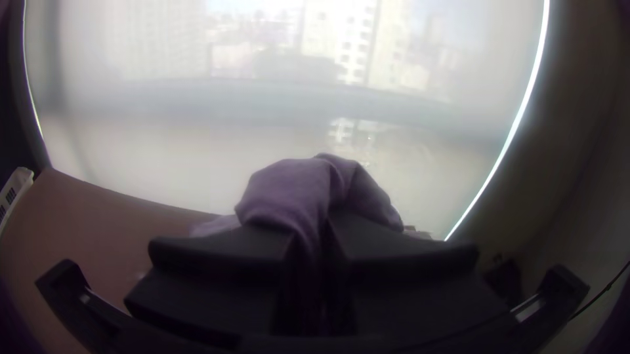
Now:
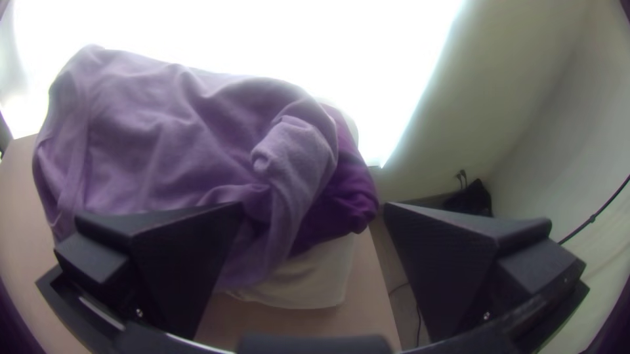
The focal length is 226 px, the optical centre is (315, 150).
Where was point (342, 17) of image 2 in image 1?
[427, 139]
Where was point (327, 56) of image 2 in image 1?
[408, 173]
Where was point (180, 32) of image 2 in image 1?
[269, 134]
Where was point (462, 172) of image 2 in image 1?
[499, 255]
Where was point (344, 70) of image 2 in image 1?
[419, 184]
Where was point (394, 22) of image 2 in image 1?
[468, 141]
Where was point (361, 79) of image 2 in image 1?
[431, 191]
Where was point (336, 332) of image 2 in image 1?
out of view
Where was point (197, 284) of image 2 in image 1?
on the gripper
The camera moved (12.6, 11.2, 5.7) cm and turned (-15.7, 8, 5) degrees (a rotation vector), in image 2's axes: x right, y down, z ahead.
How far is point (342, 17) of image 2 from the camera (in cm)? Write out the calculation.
Same point in image 1: (427, 139)
Lens distortion: too large to triangulate
Depth ≈ 43.1 cm
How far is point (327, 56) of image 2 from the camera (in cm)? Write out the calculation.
Same point in image 1: (408, 173)
Lens distortion: too large to triangulate
Depth ≈ 49.7 cm
